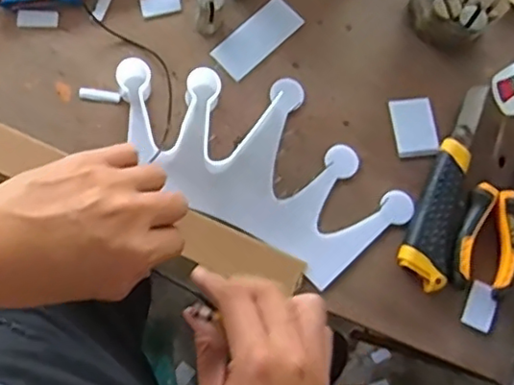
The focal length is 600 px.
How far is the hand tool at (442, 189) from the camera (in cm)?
55.0
